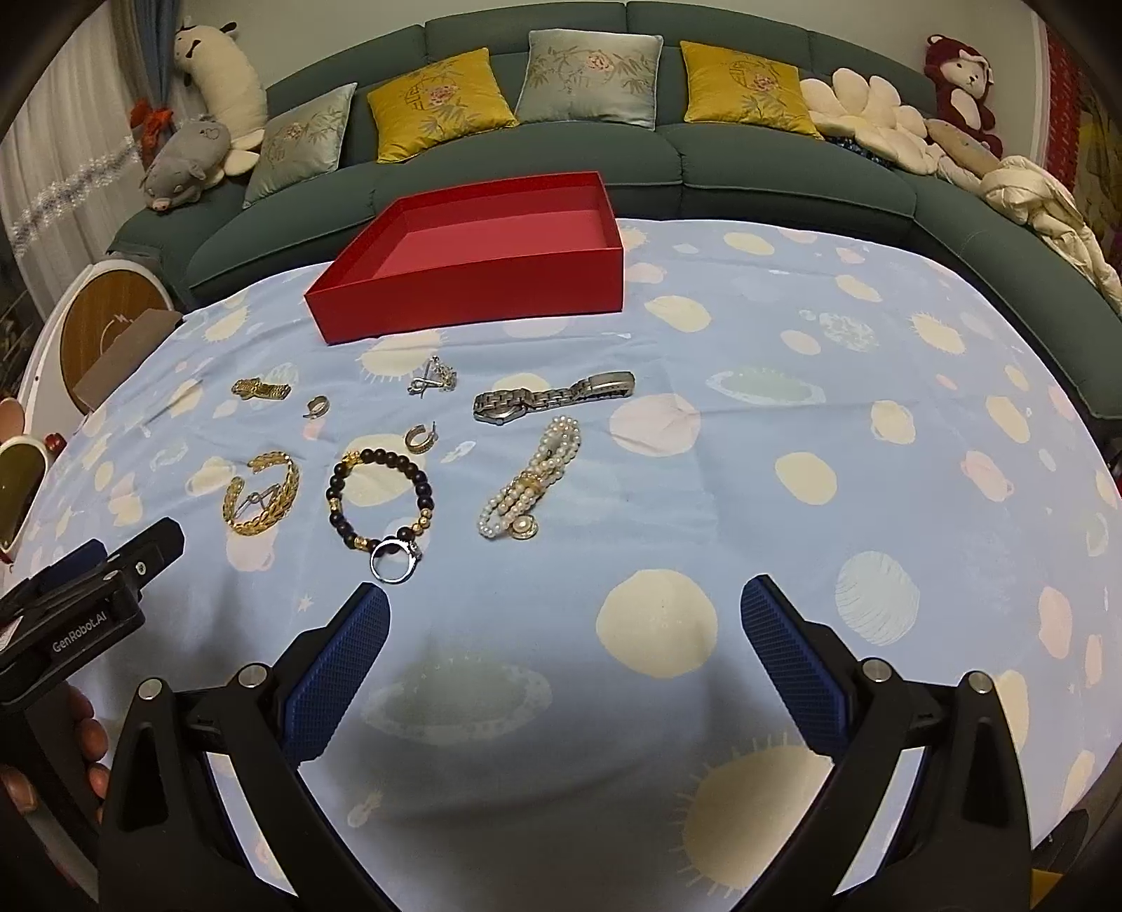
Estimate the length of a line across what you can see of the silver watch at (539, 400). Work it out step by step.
Physical size ≈ 9.0 cm
Edges: (472, 412), (634, 385)
Apparent size = √((634 − 472)² + (412 − 385)²) = 164 px
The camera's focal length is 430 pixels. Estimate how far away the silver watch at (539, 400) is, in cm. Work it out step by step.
Depth = focal length × physical size / apparent size = 430 × 9.0 / 164 = 23.6 cm
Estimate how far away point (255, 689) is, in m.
0.057
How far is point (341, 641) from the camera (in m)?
0.080
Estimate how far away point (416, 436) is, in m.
0.231
